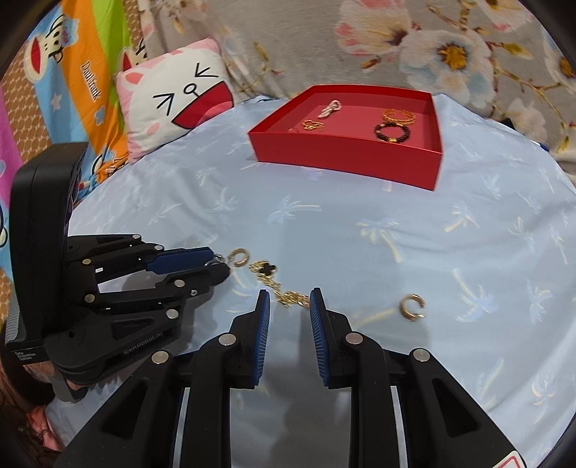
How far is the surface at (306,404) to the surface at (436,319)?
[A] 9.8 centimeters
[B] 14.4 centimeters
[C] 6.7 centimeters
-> [A] 9.8 centimeters
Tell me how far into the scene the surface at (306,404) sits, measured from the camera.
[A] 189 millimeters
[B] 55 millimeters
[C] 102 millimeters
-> [C] 102 millimeters
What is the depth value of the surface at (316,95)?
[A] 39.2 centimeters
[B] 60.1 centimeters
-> [A] 39.2 centimeters
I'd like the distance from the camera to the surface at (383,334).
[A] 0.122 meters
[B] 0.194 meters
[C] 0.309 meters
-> [A] 0.122 meters
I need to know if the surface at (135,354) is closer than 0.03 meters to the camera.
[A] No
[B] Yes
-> [A] No
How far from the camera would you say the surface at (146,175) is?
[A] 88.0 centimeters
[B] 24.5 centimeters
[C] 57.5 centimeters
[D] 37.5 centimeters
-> [D] 37.5 centimeters
